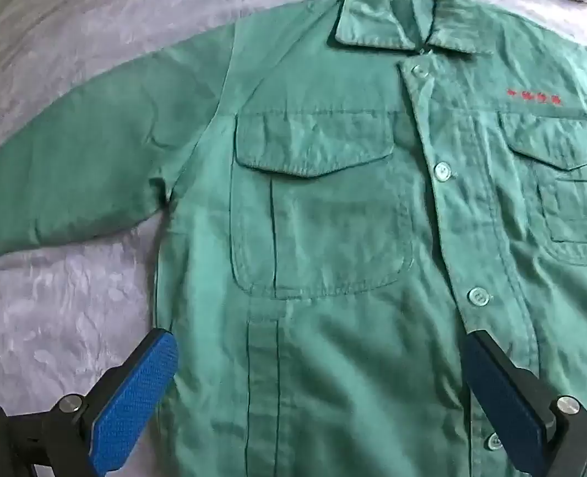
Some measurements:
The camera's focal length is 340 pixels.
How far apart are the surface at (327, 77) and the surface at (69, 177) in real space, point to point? 272 millimetres
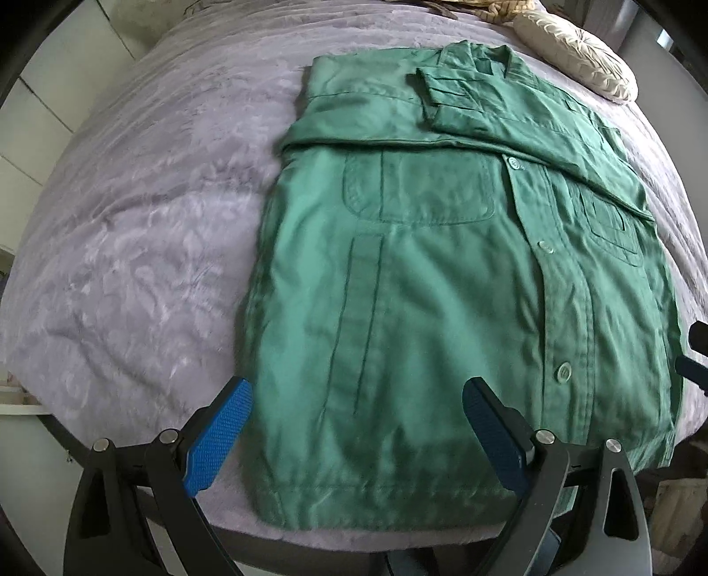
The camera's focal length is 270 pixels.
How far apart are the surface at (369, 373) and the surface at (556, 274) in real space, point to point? 166 millimetres
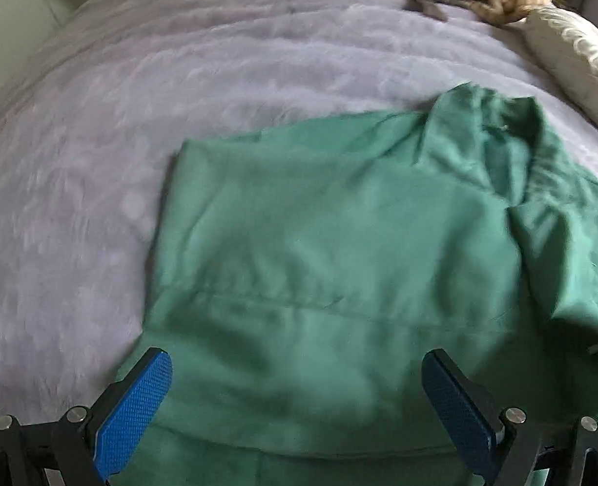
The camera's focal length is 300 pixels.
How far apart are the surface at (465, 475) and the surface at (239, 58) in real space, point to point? 418 millimetres
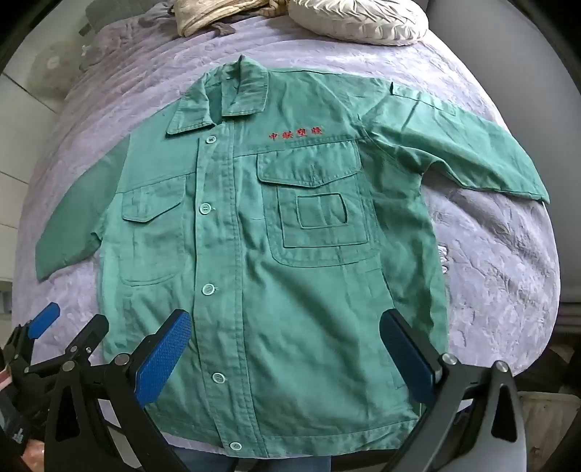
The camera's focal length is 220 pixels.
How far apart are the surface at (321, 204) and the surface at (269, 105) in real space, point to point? 182 millimetres
